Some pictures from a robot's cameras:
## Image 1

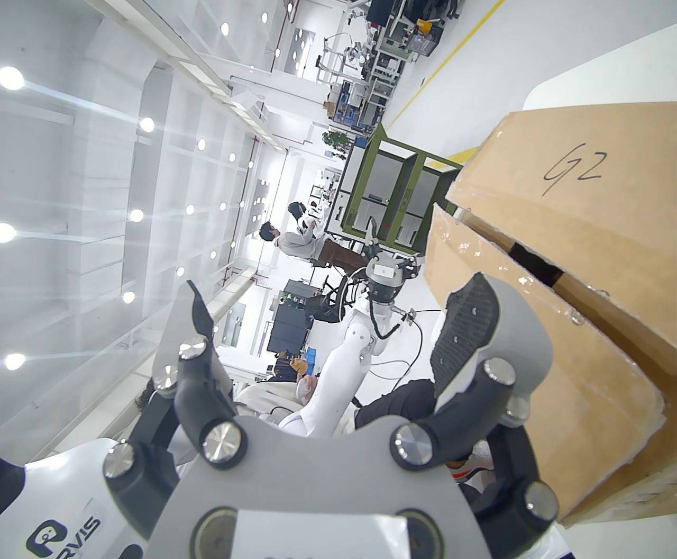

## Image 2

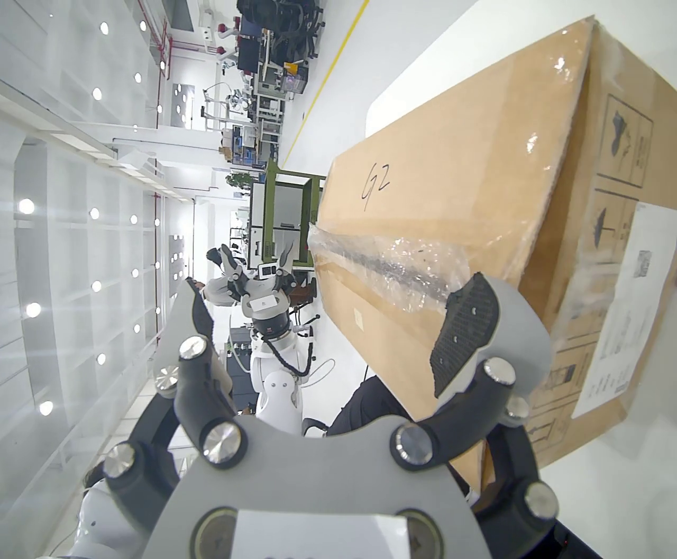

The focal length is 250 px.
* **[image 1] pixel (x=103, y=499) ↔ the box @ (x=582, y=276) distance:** 48 cm
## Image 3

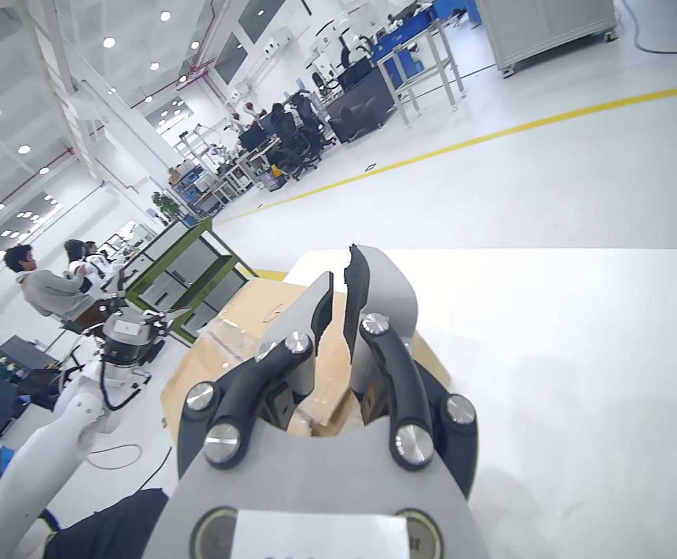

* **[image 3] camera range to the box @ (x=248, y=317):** 37 cm
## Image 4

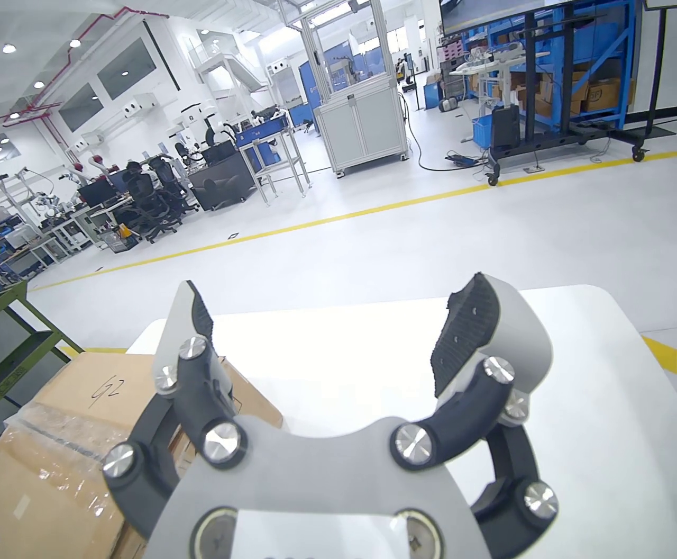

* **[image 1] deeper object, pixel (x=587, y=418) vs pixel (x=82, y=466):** pixel (x=82, y=466)
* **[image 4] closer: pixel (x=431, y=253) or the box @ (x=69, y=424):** the box @ (x=69, y=424)
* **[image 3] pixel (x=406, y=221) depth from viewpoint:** 172 cm
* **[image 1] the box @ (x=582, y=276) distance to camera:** 15 cm
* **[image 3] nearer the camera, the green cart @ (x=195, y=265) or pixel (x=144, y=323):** pixel (x=144, y=323)
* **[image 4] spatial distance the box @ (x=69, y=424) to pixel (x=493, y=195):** 230 cm
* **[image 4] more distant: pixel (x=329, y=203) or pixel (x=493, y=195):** pixel (x=329, y=203)
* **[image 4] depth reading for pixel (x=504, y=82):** 197 cm
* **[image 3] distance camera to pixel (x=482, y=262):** 39 cm
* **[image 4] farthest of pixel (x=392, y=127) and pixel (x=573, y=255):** pixel (x=392, y=127)
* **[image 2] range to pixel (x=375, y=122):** 56 cm
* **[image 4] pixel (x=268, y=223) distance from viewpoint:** 297 cm
